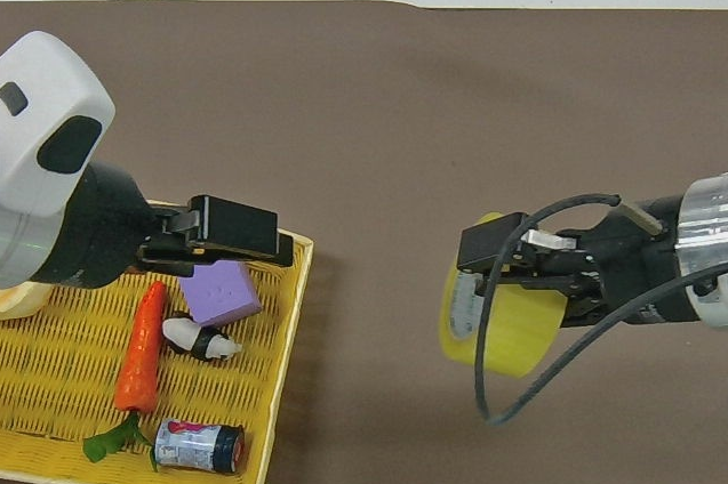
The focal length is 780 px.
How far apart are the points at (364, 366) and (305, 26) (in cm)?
40.9
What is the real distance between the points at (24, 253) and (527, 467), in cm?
58.7
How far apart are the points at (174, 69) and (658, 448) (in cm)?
70.7
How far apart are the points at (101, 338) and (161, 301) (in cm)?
7.9
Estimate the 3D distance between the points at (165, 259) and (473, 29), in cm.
57.3
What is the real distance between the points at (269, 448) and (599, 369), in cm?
36.7
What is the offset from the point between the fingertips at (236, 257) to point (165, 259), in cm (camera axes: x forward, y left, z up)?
-8.8, 1.9, -0.7
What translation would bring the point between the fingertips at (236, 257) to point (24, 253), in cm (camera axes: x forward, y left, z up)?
-18.0, 5.5, -1.0
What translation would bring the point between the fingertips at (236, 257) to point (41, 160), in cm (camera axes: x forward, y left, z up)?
-19.7, 3.8, 3.4
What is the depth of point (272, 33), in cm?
92.5
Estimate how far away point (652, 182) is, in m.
0.900
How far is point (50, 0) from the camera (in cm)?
93.0
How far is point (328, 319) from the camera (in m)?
0.882
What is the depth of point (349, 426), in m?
0.858
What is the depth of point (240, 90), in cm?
91.2
